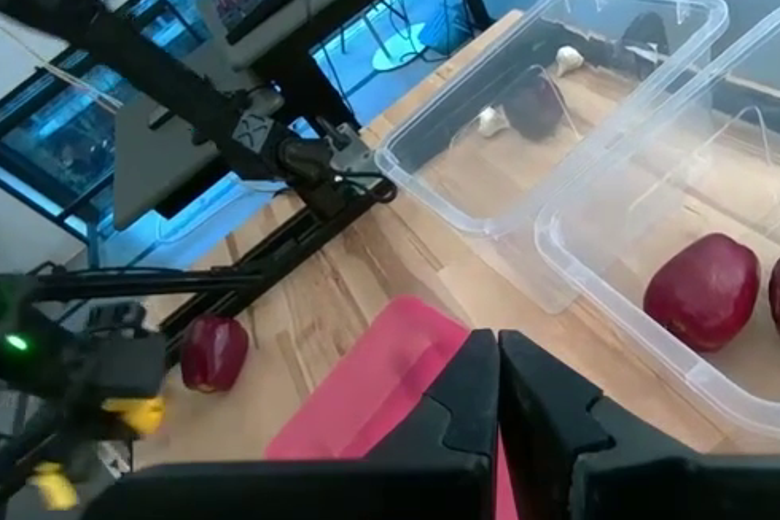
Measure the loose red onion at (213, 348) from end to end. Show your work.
Actual size: about 8.5 cm
Edge pixels: (213, 315), (213, 391)
Size in pixels = 391 - 315 = 76 px
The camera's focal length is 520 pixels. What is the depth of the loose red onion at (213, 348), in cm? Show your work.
Distance = focal length * actual size / size in pixels = 520 * 8.5 / 76 = 58.2 cm
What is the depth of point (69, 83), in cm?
271.9
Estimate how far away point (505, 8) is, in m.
2.742
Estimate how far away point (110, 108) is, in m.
2.851
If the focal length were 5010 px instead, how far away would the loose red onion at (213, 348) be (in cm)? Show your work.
Distance = focal length * actual size / size in pixels = 5010 * 8.5 / 76 = 560.3 cm
